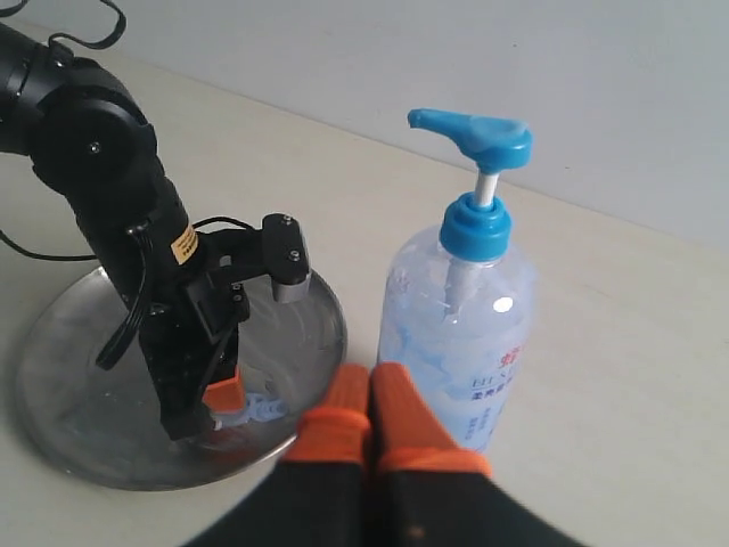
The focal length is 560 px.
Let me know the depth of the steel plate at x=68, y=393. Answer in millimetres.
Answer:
Roughly 440 millimeters.
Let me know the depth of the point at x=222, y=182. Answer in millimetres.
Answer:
Roughly 670 millimeters.
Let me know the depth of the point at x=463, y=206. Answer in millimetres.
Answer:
Roughly 288 millimeters.
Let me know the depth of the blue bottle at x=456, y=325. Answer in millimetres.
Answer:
Roughly 298 millimeters.
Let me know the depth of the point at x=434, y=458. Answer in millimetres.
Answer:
Roughly 81 millimeters.
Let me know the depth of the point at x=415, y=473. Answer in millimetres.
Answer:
Roughly 77 millimeters.
